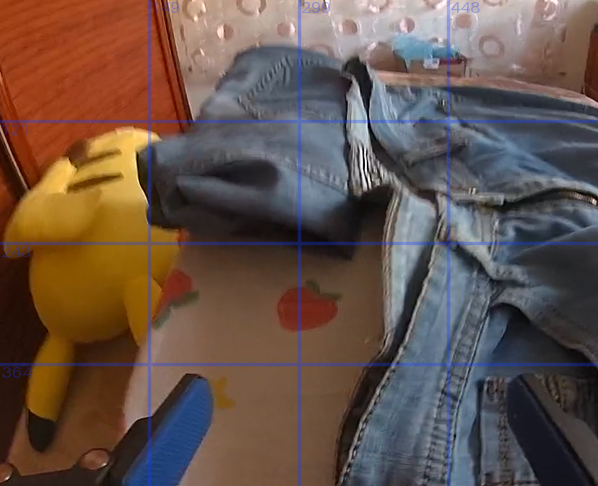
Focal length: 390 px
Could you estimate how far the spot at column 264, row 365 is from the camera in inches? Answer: 7.3 inches
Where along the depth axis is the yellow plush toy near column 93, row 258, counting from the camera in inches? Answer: 16.4 inches
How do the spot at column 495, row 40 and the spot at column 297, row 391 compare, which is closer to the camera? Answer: the spot at column 297, row 391
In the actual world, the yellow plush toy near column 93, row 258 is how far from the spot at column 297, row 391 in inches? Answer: 13.9 inches
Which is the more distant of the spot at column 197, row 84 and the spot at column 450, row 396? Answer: the spot at column 197, row 84
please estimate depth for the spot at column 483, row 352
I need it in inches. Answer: 6.1 inches
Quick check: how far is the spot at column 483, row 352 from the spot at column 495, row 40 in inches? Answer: 81.9 inches
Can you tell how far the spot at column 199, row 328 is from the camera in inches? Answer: 8.2 inches
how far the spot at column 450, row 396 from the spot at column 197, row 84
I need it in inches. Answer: 87.8 inches
